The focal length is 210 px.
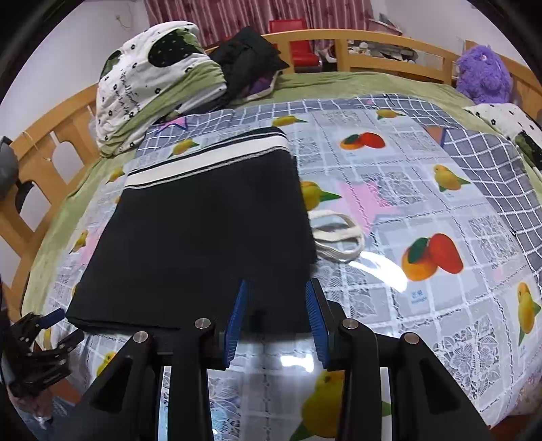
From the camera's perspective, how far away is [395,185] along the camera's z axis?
24.9 cm

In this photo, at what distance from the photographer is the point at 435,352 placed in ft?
0.38

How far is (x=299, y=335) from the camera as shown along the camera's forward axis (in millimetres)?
159

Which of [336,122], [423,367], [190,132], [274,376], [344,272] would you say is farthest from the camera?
[190,132]

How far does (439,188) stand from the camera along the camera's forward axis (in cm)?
23.1

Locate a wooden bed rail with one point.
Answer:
(373,43)

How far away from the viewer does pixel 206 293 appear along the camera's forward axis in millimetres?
164

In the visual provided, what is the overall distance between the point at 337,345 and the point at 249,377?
0.12m

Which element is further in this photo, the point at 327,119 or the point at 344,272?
the point at 327,119

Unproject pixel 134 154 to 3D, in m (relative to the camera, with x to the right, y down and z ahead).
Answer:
(-0.491, -0.269, 0.574)

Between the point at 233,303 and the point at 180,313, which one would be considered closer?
the point at 233,303

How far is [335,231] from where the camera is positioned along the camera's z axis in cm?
22.0

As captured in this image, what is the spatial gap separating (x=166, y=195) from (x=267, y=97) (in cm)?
55.6

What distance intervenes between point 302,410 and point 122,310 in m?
0.19

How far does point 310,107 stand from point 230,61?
0.41m

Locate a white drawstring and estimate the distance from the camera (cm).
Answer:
(338,237), 21.1 cm

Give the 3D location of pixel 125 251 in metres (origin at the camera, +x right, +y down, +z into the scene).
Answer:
(-0.189, 0.026, 0.214)

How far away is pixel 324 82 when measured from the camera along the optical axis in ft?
2.12

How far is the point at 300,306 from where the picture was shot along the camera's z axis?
5.99 inches

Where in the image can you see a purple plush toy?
(481,71)

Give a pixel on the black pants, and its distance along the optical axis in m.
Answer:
(203,230), 0.201 m
